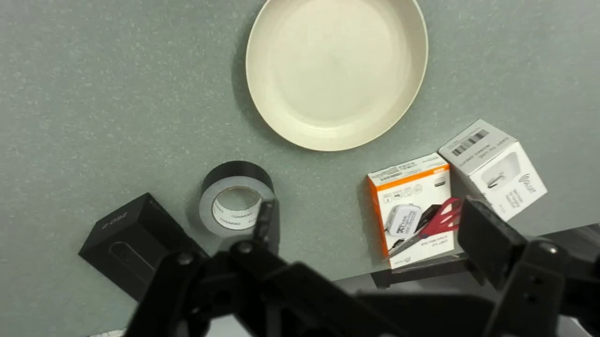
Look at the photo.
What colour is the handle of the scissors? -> Red
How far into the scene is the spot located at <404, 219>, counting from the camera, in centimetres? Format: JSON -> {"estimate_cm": 57.2}
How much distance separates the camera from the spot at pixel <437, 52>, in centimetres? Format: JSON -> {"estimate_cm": 51.1}
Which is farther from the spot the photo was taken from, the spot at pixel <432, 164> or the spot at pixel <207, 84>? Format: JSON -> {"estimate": "spot at pixel <432, 164>"}
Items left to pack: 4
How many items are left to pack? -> There are 4 items left to pack.
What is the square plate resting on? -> The plate is actually round, and it is resting on a grey-green surface.
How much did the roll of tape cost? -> Can't tell from the photo
